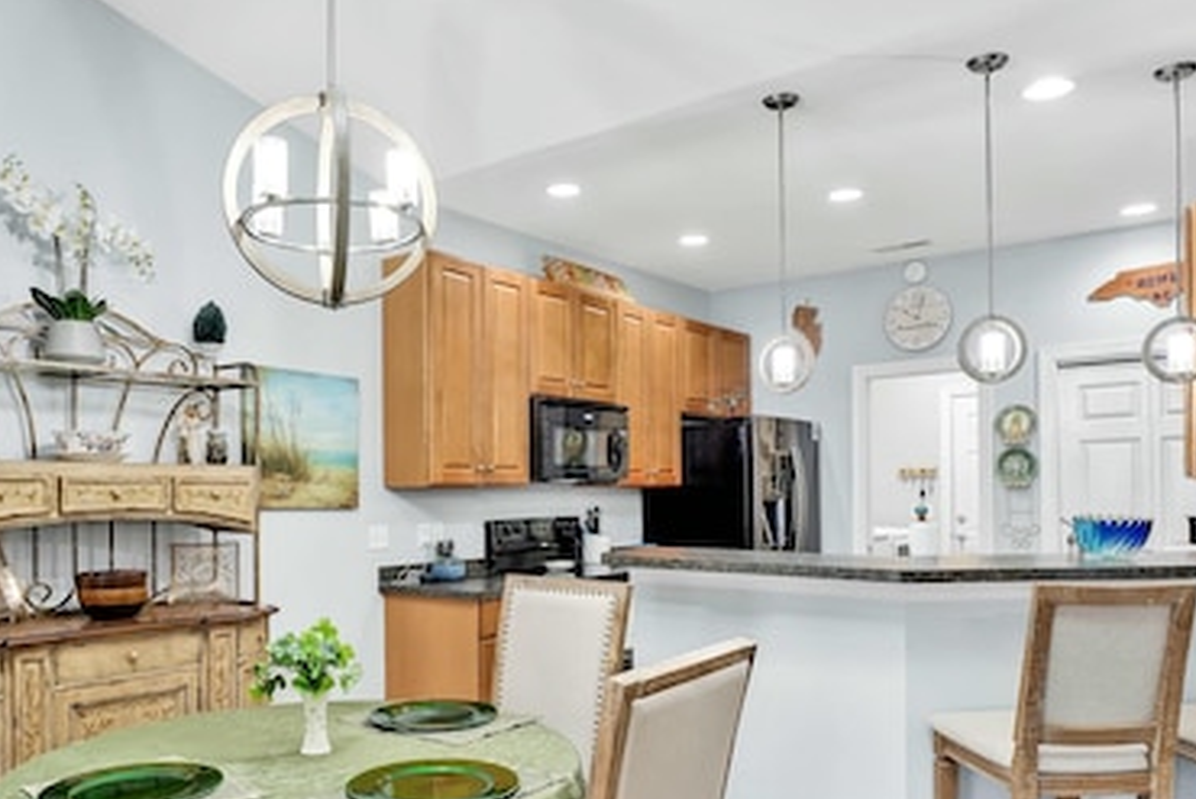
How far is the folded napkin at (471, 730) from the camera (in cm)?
211.5
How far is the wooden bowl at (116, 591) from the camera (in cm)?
310.5
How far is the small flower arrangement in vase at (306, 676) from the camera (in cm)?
192.7
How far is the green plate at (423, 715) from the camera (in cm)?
222.9
